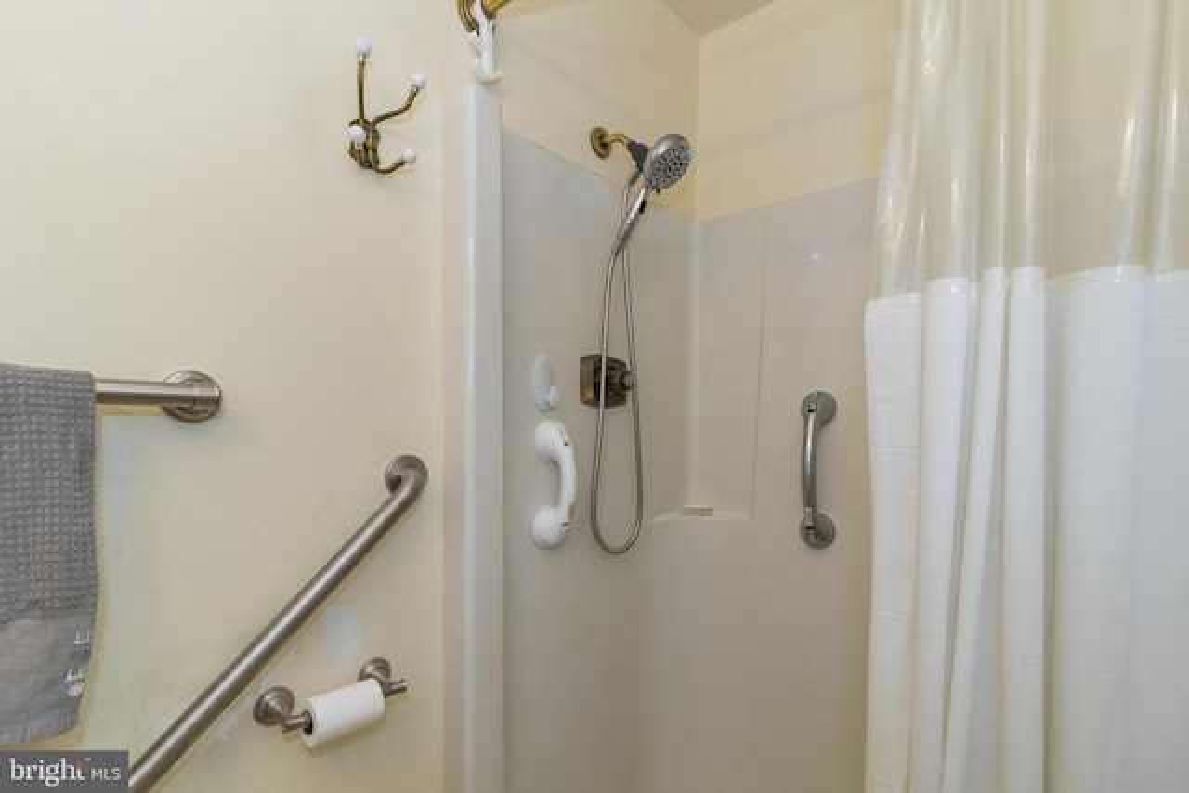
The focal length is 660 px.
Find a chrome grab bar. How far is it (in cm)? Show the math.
Pixel: (809, 470)
Endpoints: (812, 546), (816, 392)
Size in pixels = sqrt((816 - 812)^2 + (546 - 392)^2) = 154 px
Actual size: about 28.7 cm
Depth = focal length * actual size / size in pixels = 660 * 28.7 / 154 = 123.0 cm
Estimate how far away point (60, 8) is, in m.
0.689
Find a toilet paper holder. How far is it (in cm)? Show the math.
Pixel: (287, 701)
Endpoints: (253, 715), (404, 678)
Size in pixels = sqrt((404 - 253)^2 + (715 - 678)^2) = 155 px
Actual size: about 18.9 cm
Depth = focal length * actual size / size in pixels = 660 * 18.9 / 155 = 80.5 cm
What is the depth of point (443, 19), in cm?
97.9
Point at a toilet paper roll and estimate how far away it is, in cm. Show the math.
Pixel: (342, 712)
Endpoints: (301, 732), (381, 691)
Size in pixels = sqrt((381 - 301)^2 + (732 - 691)^2) = 90 px
Actual size: about 11.1 cm
Depth = focal length * actual size / size in pixels = 660 * 11.1 / 90 = 81.4 cm
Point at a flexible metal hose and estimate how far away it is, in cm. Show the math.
Pixel: (602, 394)
Endpoints: (617, 550), (636, 175)
Size in pixels = sqrt((636 - 617)^2 + (550 - 175)^2) = 375 px
Actual size: about 73.3 cm
Depth = focal length * actual size / size in pixels = 660 * 73.3 / 375 = 129.0 cm
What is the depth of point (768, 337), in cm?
135.5
